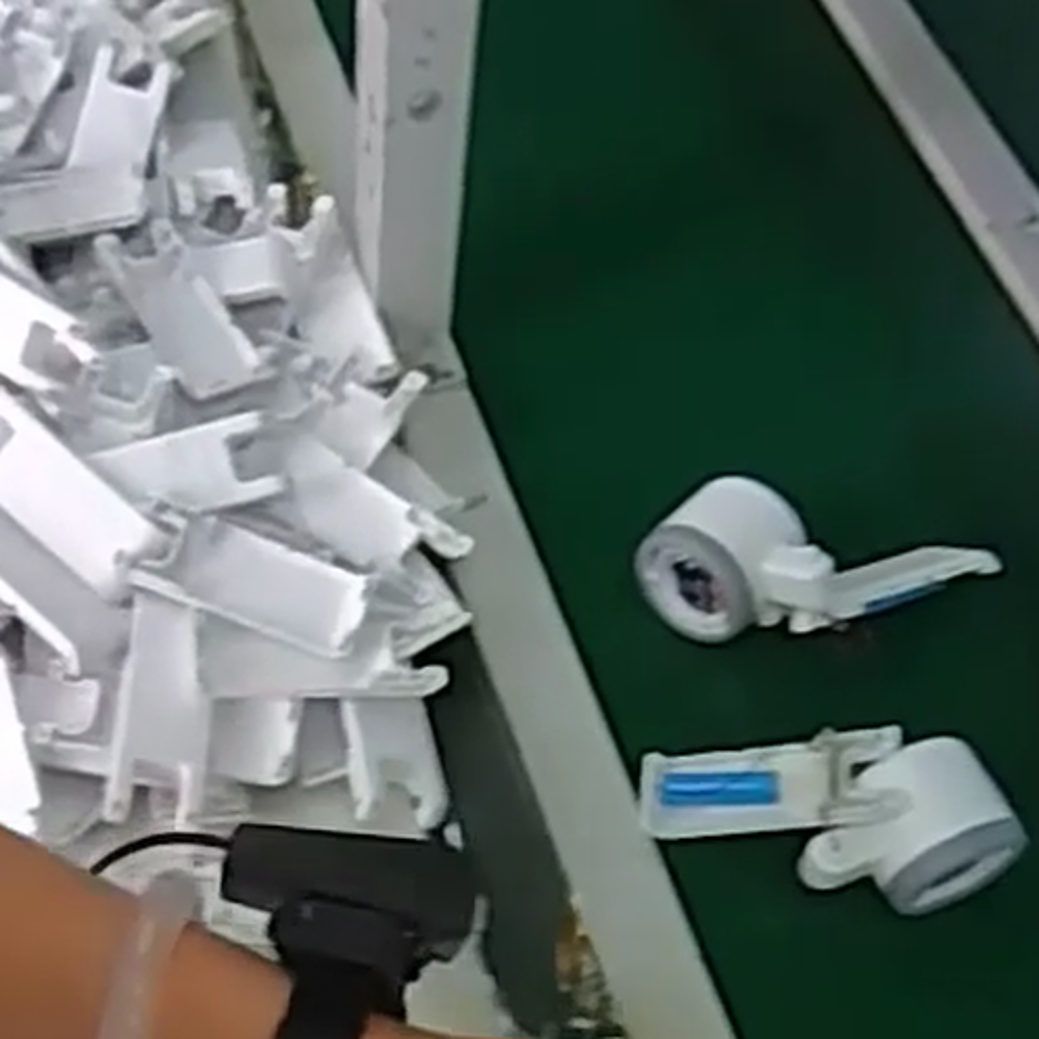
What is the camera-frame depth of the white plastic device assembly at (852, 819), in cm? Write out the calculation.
Opposite edges: (644, 758), (1018, 860)
Actual size across the view ≈ 16.1 cm
Size in the image = √((1018 - 644)² + (860 - 758)²) = 388 px
Focal length ≈ 1530 px
Depth = focal length · actual size / size in the image = 1530 · 16.1 / 388 = 63.5 cm
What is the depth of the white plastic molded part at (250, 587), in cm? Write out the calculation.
Opposite edges: (141, 562), (352, 643)
Actual size across the view ≈ 9.6 cm
Size in the image = √((352 - 141)² + (643 - 562)²) = 226 px
Depth = focal length · actual size / size in the image = 1530 · 9.6 / 226 = 65.0 cm
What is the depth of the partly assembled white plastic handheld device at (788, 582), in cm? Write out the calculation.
Opposite edges: (642, 597), (999, 557)
Actual size across the view ≈ 16.1 cm
Size in the image = √((999 - 642)² + (597 - 557)²) = 359 px
Depth = focal length · actual size / size in the image = 1530 · 16.1 / 359 = 68.6 cm
